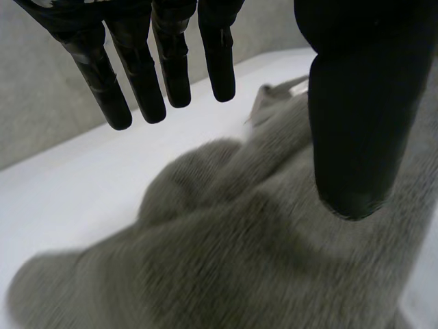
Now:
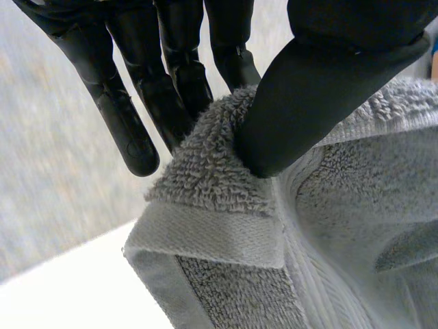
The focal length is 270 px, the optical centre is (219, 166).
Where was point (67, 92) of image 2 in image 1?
out of view
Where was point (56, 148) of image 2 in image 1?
out of view
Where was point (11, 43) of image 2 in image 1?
out of view
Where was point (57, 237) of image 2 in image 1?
out of view
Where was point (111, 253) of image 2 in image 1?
out of view
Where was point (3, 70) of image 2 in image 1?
out of view
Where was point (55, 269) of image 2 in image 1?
out of view
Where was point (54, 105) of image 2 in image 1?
out of view
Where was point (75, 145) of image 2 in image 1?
out of view
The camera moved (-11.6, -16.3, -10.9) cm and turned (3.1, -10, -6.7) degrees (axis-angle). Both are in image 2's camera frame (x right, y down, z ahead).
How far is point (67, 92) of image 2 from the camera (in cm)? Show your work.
Same point in image 1: out of view, so can't triangulate
Estimated depth: about 57.4 cm
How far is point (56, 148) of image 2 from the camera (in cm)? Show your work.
Same point in image 1: out of view, so can't triangulate
Estimated depth: about 59.3 cm
